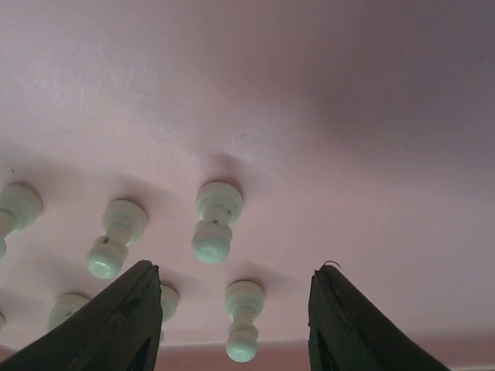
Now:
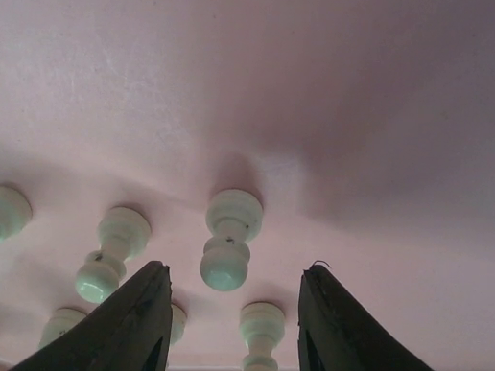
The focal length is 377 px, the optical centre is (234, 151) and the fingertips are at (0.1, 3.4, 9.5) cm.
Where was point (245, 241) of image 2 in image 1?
[228, 224]
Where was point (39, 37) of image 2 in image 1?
[54, 58]
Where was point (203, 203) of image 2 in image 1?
[193, 194]
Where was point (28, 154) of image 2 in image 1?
[41, 156]
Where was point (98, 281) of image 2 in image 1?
[106, 260]
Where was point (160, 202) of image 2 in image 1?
[156, 194]
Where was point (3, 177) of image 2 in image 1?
[18, 176]
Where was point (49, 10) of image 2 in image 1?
[63, 35]
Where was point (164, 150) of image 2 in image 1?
[159, 150]
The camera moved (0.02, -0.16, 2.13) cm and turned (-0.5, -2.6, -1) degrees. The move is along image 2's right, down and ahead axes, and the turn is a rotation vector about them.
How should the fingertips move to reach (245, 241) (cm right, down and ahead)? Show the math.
In image 1: (228, 224)
Lens distortion: small
Corrected for the turn = (228, 224) rotated by (0.5, 2.6, 1) degrees = (244, 221)
Parallax in y = 221 - 241 = -20 px
Pixels from centre = 221 - 151 = 70 px
Depth = (focal length × move down - pixels from centre × move ahead) / parallax = (377 × (-0.16) - 70 × 2.13) / (-20) = (-60.32 - 149.1) / (-20) = -209.42 / (-20) = 10.5 cm
Right of the camera = (x - centre x) × depth / focal length = (245 - 234) × 10.5 / 377 = 0.3 cm
Down from the camera = (y - centre y) × depth / focal length = (241 - 151) × 10.5 / 377 = 2.5 cm
From the fingertips = (right, down, depth) - fingertips = (0.3, 2.5, 10.5) - (0.1, 3.4, 9.5) = (0.2, -0.9, 1.0) cm
Is that point where the fingertips would close? maybe
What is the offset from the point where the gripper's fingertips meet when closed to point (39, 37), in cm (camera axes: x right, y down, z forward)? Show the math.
In image 1: (54, 58)
Lens distortion: small
Corrected for the turn = (54, 58) rotated by (0.5, 2.6, 1) degrees = (76, 53)
Parallax in x = 76 - 39 = 37 px
Pixels from centre = 76 - 234 = -158 px
Depth = (focal length × move right - pixels from centre × move ahead) / parallax = (377 × 0.02 - (-158) × 2.13) / 37 = (7.54 - (-336.54)) / 37 = 344.08 / 37 = 9.3 cm
Right of the camera = (x - centre x) × depth / focal length = (39 - 234) × 9.3 / 377 = -4.8 cm
Down from the camera = (y - centre y) × depth / focal length = (37 - 151) × 9.3 / 377 = -2.8 cm
From the fingertips = (right, down, depth) - fingertips = (-4.8, -2.8, 9.3) - (0.1, 3.4, 9.5) = (-4.9, -6.2, -0.2) cm
Is that point where the fingertips would close? no
